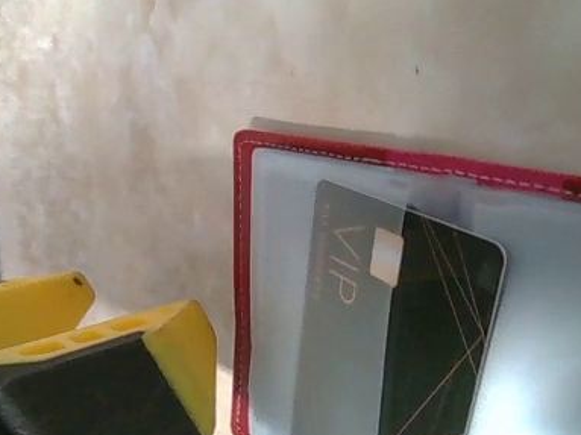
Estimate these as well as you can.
The real-world distance between the card holder located at (272,294) and the surface at (205,343) is approximately 0.9 inches.
From the look of it, the card holder located at (272,294) is 6.7 inches from the camera.
In this image, the depth of the surface at (205,343) is roughly 6.5 inches.
The distance from the surface at (405,172) to the surface at (5,52) is 15.1 inches.
Of the surface at (219,115) and the surface at (5,52), the camera is farther from the surface at (5,52).
Relative to the camera, the surface at (411,179) sits at a depth of 4.9 inches.
